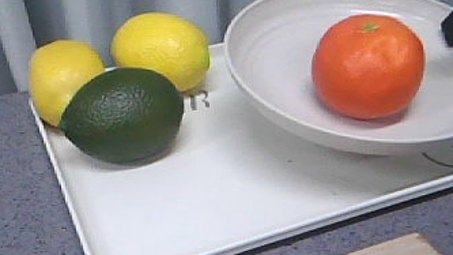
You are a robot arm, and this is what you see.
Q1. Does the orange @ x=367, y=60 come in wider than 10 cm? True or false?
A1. False.

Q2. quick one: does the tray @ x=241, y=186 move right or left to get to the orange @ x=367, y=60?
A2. right

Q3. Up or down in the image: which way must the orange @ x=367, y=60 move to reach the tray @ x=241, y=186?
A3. down

